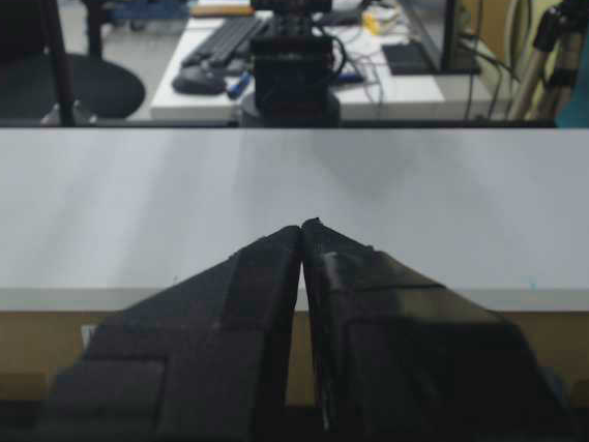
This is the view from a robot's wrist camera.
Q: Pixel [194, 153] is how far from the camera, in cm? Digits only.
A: 51.0
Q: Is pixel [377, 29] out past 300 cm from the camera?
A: no
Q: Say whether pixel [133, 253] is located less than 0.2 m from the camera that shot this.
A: no
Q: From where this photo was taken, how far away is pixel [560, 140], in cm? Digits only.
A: 53.7
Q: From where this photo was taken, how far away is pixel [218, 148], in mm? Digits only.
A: 518
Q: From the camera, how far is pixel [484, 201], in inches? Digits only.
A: 17.6
